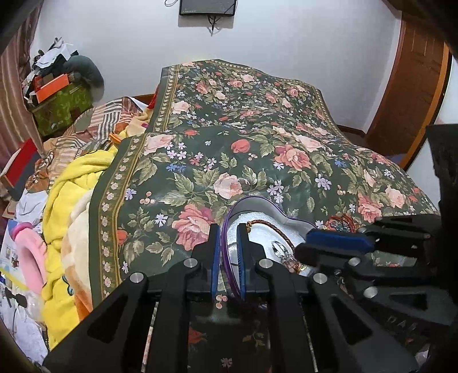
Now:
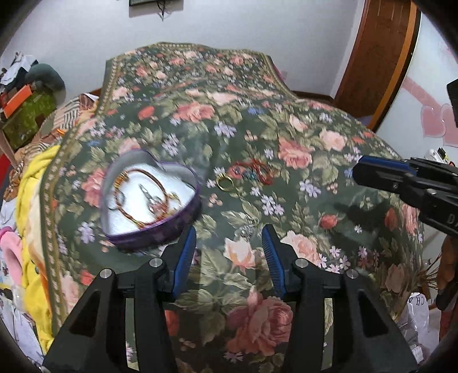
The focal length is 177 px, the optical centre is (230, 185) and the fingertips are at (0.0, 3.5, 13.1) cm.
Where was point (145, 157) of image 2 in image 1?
[267, 207]
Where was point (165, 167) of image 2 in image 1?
[288, 221]
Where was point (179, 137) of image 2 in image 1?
[284, 184]
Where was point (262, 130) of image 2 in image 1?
[348, 185]
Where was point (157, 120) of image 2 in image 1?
[256, 158]
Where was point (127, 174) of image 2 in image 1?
[251, 225]
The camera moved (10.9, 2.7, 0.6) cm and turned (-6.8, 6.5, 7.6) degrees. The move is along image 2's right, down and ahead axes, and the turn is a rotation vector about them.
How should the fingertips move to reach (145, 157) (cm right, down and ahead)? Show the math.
Match in image 1: (267, 207)
Lens distortion: too large to triangulate
Depth ≈ 17.3 cm
Right of the camera ≈ -9.1 cm
Down from the camera ≈ -3.0 cm
Offset = (right, down, depth) - fingertips = (-9.1, -3.0, 17.3) - (0.0, 3.5, 13.1) = (-9.1, -6.5, 4.2) cm
Between the fingers? no
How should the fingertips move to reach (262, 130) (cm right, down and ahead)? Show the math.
Match in image 1: (348, 185)
Lens distortion: too large to triangulate
Depth ≈ 24.7 cm
Right of the camera ≈ 4.8 cm
Down from the camera ≈ -7.9 cm
Offset = (right, down, depth) - fingertips = (4.8, -7.9, 24.7) - (0.0, 3.5, 13.1) = (4.8, -11.4, 11.6) cm
Between the fingers? no
